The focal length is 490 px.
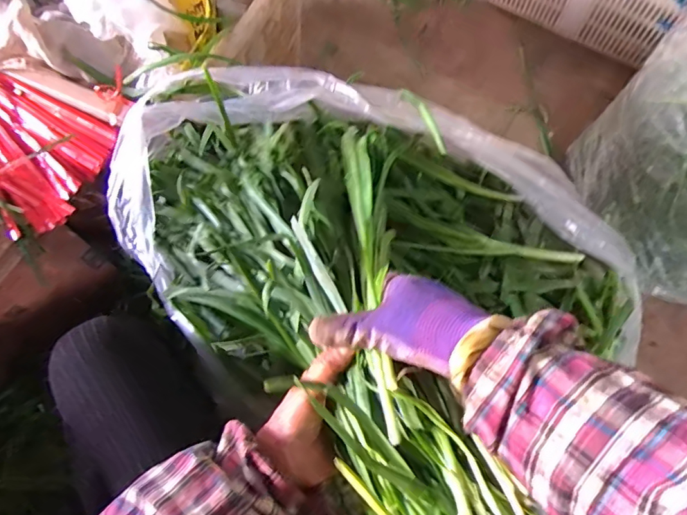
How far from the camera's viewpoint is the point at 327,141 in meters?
0.607

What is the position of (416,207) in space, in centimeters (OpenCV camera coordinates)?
(8.6, -5.9, 59.3)

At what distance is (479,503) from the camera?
311mm

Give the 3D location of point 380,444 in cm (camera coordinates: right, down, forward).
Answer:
(2.4, 12.8, 33.9)

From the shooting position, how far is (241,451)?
34.5 centimetres

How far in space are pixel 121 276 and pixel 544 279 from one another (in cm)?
65.3

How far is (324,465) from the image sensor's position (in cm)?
38.1

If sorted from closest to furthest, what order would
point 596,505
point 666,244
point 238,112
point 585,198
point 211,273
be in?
point 596,505 → point 211,273 → point 238,112 → point 666,244 → point 585,198

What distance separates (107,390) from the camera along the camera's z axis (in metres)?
0.525

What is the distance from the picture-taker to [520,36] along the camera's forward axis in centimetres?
123.3

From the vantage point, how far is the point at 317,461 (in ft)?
1.233

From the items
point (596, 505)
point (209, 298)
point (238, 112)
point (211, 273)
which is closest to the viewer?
point (596, 505)

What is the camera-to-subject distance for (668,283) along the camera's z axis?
2.911 feet

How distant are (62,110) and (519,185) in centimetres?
61.4

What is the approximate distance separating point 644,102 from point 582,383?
798 millimetres

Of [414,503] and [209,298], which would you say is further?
[209,298]

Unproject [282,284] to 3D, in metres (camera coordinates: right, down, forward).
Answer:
(-0.051, 0.022, 0.402)

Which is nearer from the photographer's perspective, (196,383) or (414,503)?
(414,503)

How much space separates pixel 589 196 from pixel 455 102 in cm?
33.4

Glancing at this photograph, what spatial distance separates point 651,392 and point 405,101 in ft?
1.580

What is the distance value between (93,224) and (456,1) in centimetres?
102.7

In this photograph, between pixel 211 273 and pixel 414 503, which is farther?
pixel 211 273

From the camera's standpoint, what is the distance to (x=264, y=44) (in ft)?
2.646
